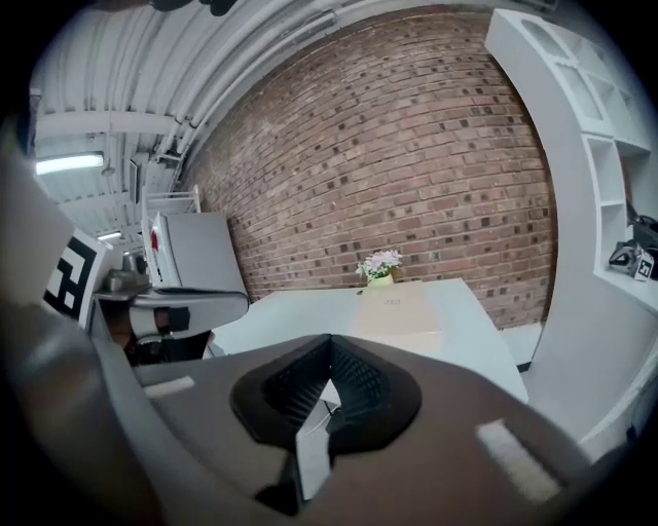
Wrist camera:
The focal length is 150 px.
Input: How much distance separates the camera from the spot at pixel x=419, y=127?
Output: 53 centimeters
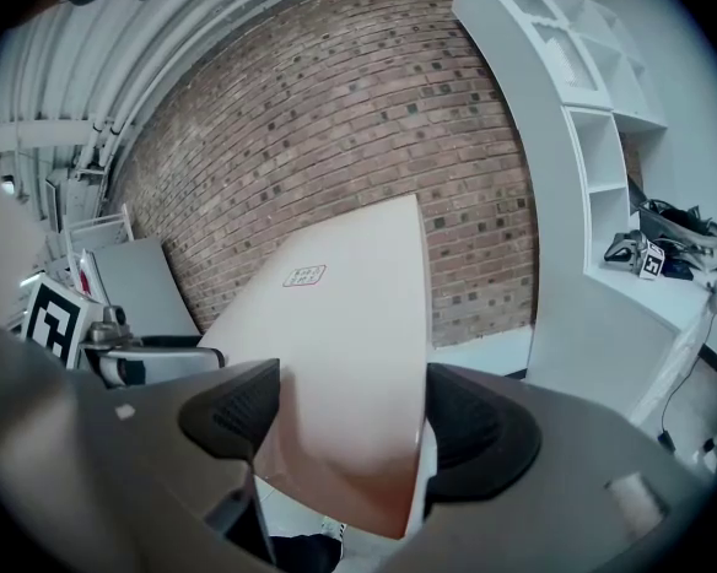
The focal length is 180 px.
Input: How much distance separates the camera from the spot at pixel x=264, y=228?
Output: 80 centimeters
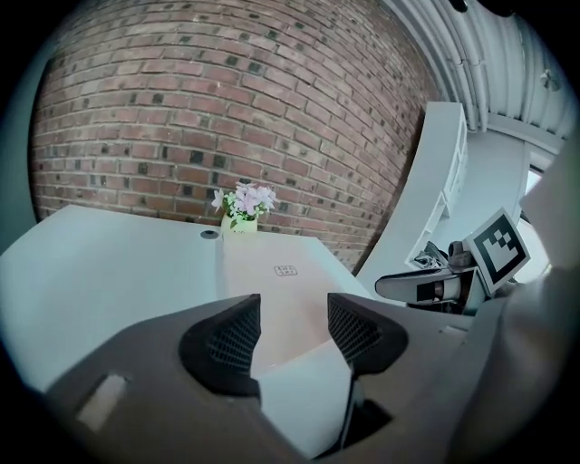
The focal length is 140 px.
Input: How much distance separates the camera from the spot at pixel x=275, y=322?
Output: 18 centimeters
